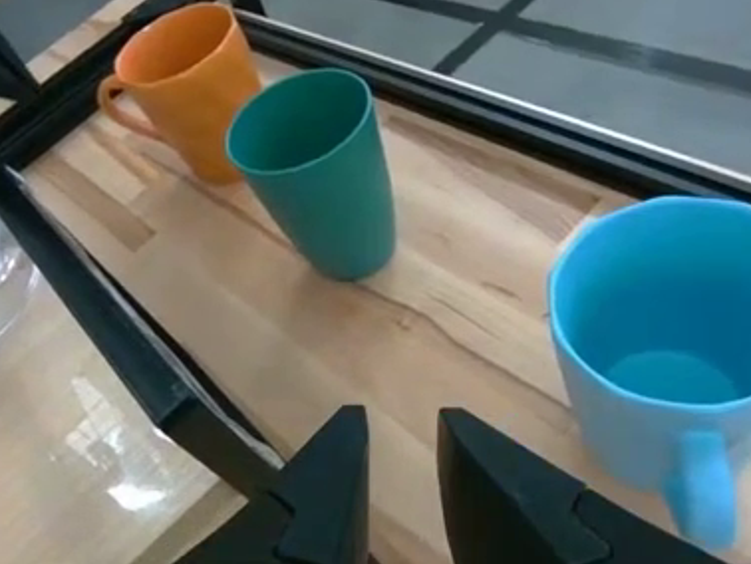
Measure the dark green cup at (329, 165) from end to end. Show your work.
Actual size ≈ 11.3 cm
Edge pixels: (272, 86), (392, 252)
Apparent size = √((392 - 272)² + (252 - 86)²) = 205 px
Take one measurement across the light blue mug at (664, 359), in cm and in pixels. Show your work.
Actual size ≈ 11.6 cm
Edge pixels: (608, 471), (745, 204)
Apparent size = √((745 - 608)² + (471 - 204)²) = 300 px
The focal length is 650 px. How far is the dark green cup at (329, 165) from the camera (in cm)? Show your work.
Depth = focal length × actual size / apparent size = 650 × 11.3 / 205 = 35.8 cm
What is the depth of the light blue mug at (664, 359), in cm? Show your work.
Depth = focal length × actual size / apparent size = 650 × 11.6 / 300 = 25.1 cm
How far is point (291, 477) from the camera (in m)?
0.08
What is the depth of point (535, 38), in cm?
184.4
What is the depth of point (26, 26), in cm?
298.0
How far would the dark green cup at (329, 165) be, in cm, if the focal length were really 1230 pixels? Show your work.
Depth = focal length × actual size / apparent size = 1230 × 11.3 / 205 = 67.8 cm
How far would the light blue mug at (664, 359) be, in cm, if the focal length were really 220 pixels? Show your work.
Depth = focal length × actual size / apparent size = 220 × 11.6 / 300 = 8.5 cm
